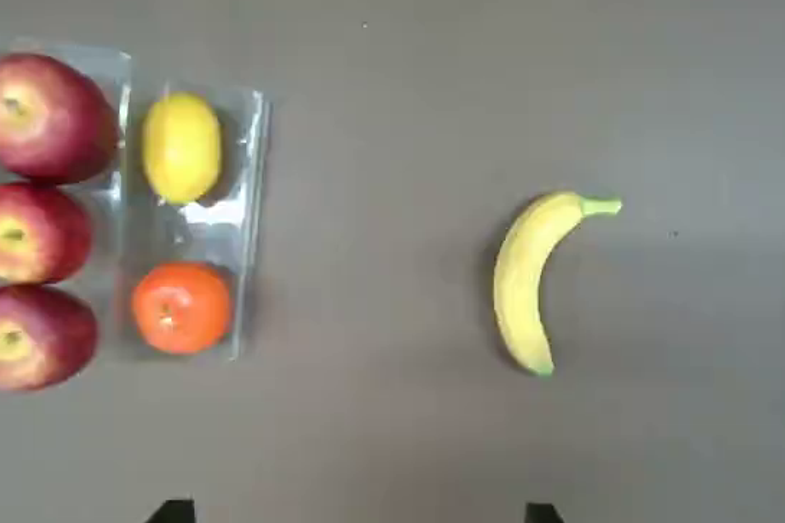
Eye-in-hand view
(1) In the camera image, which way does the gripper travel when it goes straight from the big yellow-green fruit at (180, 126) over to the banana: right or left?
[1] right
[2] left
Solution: 1
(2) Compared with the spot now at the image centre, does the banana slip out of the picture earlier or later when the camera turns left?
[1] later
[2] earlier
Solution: 2
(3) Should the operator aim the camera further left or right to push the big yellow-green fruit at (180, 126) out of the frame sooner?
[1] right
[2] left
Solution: 1
